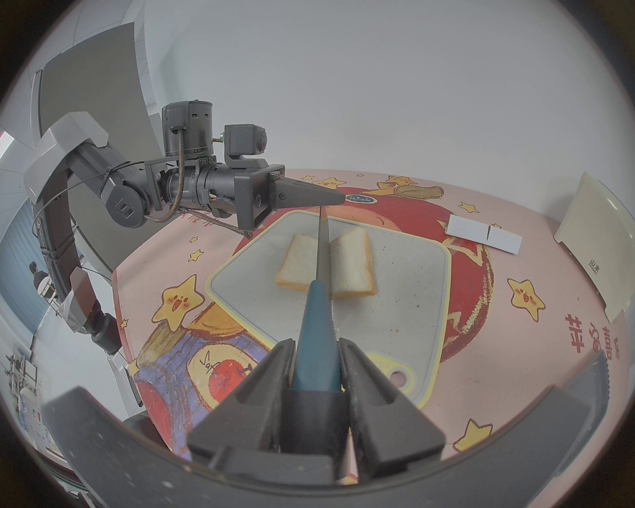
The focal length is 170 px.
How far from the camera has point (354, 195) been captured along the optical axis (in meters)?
0.33

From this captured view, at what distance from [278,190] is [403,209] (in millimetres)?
217

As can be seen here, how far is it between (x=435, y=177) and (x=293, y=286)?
0.42 meters

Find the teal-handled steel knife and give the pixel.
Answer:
(322, 251)

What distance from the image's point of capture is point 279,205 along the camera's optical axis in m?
0.17

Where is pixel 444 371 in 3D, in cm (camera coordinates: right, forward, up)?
(10.0, 9.8, -9.2)

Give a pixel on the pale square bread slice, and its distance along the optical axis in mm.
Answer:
[350, 261], 180 mm

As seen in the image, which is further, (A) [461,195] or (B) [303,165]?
(B) [303,165]

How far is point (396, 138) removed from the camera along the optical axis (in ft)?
1.11

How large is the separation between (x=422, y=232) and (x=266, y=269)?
0.725 ft

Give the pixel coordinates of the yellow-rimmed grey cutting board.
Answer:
(410, 291)

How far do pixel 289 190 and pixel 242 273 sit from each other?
4.65 inches

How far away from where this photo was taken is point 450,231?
0.20 metres

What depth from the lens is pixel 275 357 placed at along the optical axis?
0.07 m

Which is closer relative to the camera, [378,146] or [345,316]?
[345,316]

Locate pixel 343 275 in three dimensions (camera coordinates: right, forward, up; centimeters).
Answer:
(2.7, 16.8, -2.1)

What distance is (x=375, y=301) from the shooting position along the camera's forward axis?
15.4cm

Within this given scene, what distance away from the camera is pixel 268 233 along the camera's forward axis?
10.35 inches

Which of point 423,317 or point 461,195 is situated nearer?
point 423,317

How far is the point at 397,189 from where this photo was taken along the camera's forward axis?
337mm
